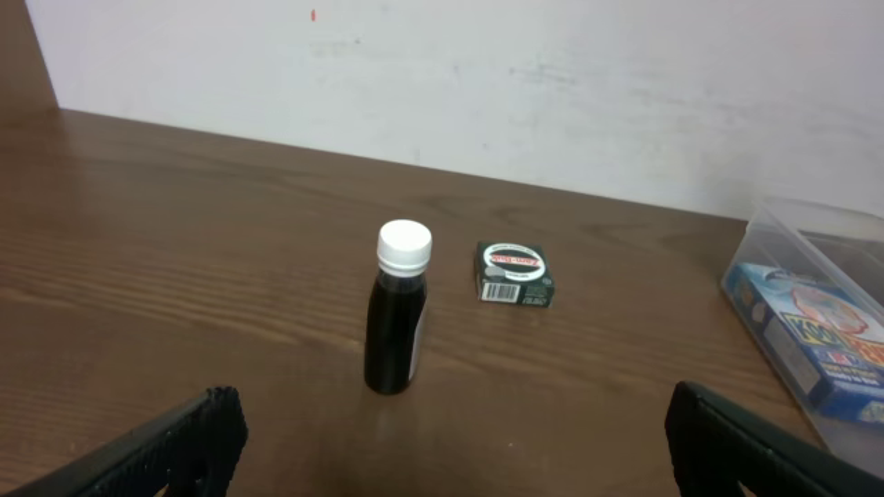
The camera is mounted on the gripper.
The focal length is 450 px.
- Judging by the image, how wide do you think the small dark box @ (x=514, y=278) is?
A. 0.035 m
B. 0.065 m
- B. 0.065 m
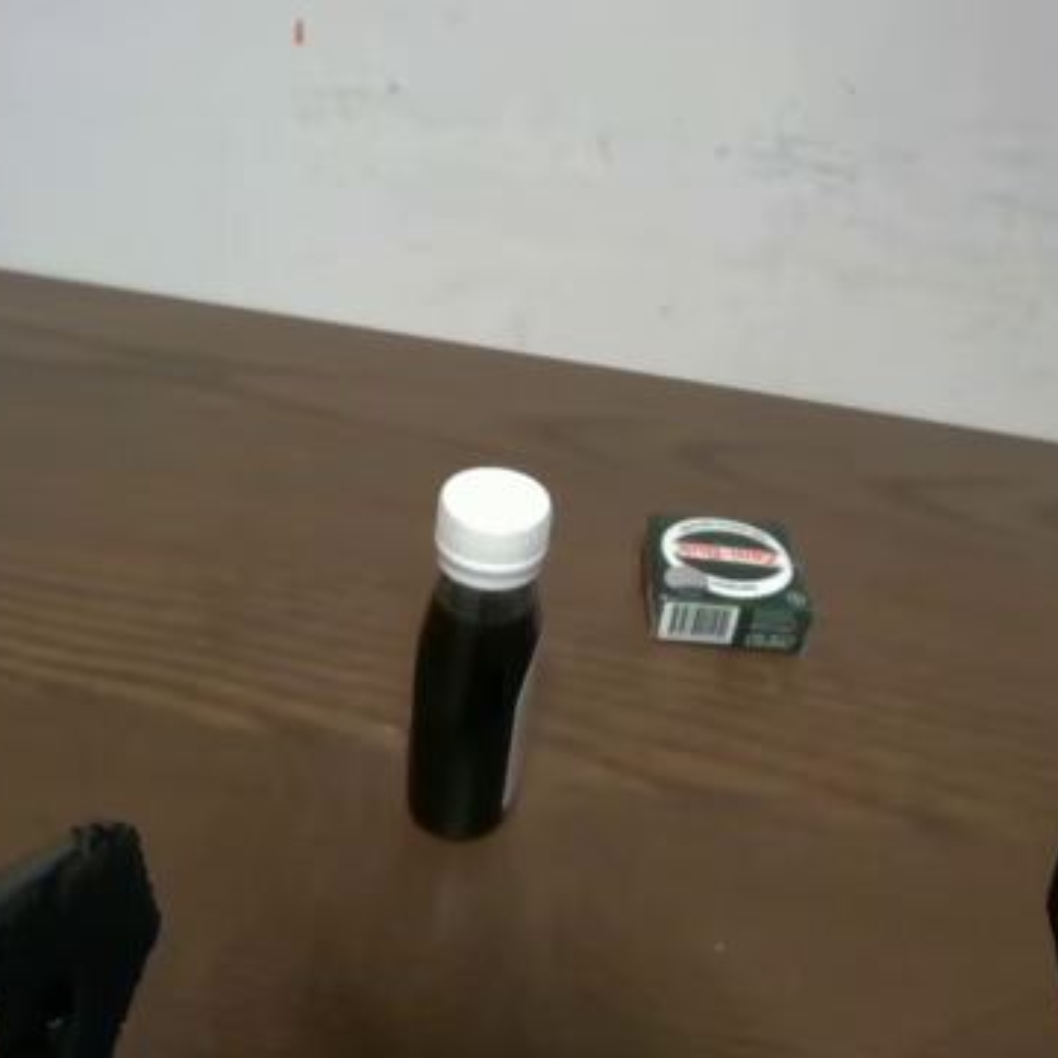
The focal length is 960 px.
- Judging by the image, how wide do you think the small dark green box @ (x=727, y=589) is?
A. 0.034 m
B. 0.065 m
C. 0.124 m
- B. 0.065 m
